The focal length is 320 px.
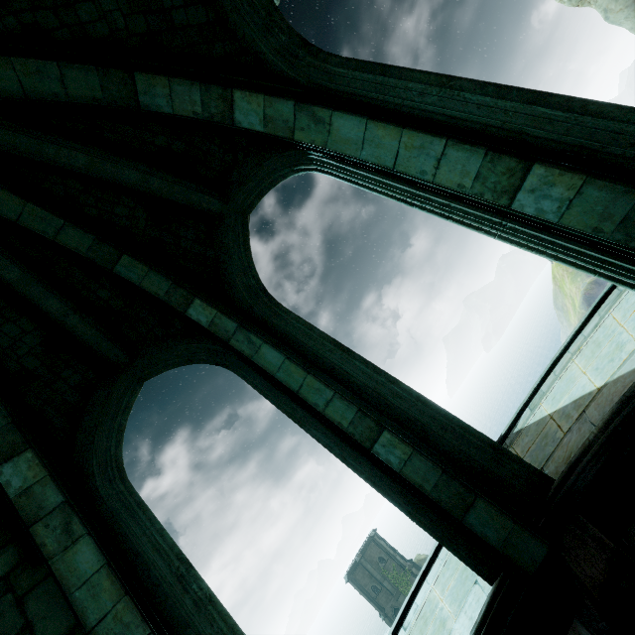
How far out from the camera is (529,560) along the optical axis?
3230mm

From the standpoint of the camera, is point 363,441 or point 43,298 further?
point 43,298

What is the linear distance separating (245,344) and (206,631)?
3356mm

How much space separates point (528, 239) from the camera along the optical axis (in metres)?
3.34

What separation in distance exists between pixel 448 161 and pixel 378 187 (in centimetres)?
113

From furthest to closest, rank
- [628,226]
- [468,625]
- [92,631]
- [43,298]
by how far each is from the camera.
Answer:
1. [43,298]
2. [468,625]
3. [92,631]
4. [628,226]

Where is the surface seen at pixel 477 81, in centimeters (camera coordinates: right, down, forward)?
(148, -217, 292)

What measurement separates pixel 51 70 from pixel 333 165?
11.8 feet

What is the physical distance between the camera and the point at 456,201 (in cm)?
354

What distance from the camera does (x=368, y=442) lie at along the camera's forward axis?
4023 mm

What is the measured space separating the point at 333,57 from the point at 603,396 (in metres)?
5.10

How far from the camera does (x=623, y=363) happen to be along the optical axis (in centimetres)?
385

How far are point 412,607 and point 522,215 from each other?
7167 mm

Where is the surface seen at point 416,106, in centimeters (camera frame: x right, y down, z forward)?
(100, -214, 322)

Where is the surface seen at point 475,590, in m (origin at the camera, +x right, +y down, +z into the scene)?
(2.00, 3.45, 4.01)

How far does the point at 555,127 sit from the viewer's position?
8.80 ft

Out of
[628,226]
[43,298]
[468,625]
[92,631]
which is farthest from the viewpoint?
[43,298]

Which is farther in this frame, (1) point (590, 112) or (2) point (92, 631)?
(2) point (92, 631)

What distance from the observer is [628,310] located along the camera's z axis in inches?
183

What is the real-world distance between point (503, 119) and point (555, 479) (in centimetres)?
385

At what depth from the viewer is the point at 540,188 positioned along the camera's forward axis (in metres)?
2.76

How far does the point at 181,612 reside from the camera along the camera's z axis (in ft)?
11.7

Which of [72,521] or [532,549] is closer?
[532,549]
